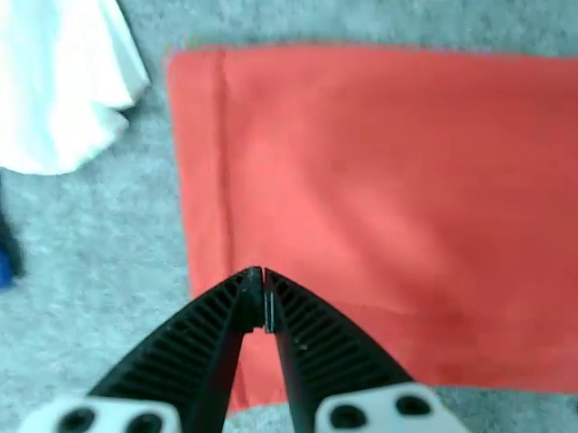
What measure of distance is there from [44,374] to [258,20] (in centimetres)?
19.1

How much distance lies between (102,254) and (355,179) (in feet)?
0.368

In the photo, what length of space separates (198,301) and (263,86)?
0.276ft

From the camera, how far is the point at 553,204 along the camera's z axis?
0.168 m

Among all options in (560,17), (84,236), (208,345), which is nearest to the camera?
(208,345)

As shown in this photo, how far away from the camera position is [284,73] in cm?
15.0

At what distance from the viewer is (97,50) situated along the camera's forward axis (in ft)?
0.493

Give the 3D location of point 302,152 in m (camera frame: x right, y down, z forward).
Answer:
(0.010, -0.023, 0.162)

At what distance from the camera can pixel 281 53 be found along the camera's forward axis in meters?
0.148

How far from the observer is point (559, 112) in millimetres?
152

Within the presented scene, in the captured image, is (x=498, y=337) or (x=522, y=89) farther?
(x=498, y=337)

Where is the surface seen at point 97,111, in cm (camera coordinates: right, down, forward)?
(-6.5, -3.6, 14.8)

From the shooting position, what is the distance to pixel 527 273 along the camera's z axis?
17.7 centimetres

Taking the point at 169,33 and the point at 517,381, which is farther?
the point at 517,381

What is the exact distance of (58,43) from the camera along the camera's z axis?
0.493 feet

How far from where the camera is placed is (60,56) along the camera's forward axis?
15.2 centimetres

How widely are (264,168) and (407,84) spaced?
0.203 ft
